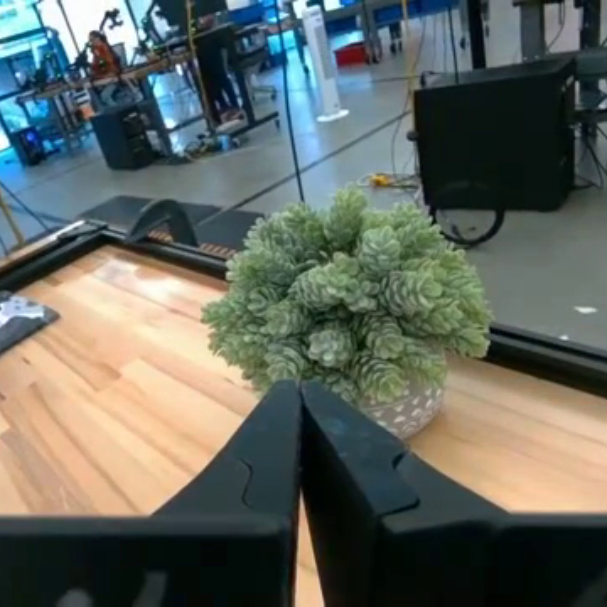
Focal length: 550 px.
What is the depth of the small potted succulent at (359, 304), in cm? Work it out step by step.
True span ~ 14.1 cm
Edge pixels: (230, 261), (486, 347)
Span in the image = sqrt((486 - 230)**2 + (347 - 261)**2) = 270 px
Depth = focal length * true span / span in the image = 550 * 14.1 / 270 = 28.7 cm
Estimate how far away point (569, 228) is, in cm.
211.8
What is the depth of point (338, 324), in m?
0.271
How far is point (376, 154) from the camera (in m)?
3.573
